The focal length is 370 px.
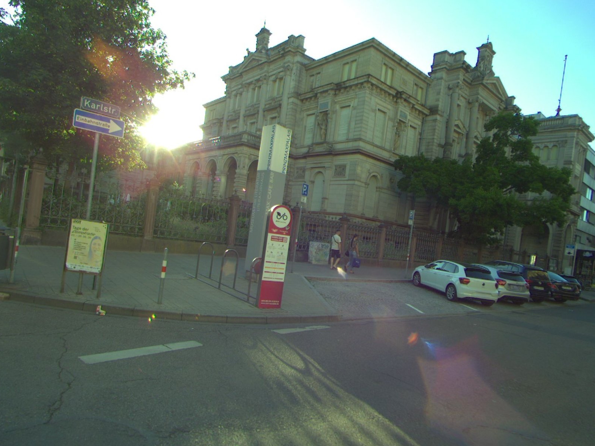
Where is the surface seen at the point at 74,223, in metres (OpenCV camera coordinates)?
(-7.05, 0.02, 11.29)

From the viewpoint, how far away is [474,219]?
28.3m

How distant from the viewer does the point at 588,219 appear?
172 feet

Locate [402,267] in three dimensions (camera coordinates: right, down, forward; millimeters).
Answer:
(6521, 2696, 23122)

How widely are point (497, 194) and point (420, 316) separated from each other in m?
18.0

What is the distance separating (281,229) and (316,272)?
25.6 ft

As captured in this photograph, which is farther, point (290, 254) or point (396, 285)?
point (396, 285)

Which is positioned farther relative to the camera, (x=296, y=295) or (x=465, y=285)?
(x=465, y=285)

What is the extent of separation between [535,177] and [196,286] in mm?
25777

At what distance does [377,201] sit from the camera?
1220 inches

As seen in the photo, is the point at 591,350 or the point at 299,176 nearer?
the point at 591,350

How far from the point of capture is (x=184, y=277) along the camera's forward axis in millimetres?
9581

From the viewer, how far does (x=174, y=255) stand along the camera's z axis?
1322cm

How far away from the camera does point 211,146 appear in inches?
1427

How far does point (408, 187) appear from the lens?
29.8 m

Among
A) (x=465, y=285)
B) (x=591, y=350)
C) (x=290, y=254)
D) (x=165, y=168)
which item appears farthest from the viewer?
(x=165, y=168)

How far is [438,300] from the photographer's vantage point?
13.9 metres

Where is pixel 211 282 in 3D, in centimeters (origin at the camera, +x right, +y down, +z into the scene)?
(-226, 151, 951)

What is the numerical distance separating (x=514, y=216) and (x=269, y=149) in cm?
1996

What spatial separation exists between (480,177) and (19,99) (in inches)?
1135

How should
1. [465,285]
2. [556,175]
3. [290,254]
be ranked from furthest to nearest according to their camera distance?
[556,175] > [465,285] > [290,254]

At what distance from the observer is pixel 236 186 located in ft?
104

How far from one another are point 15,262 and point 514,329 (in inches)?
455
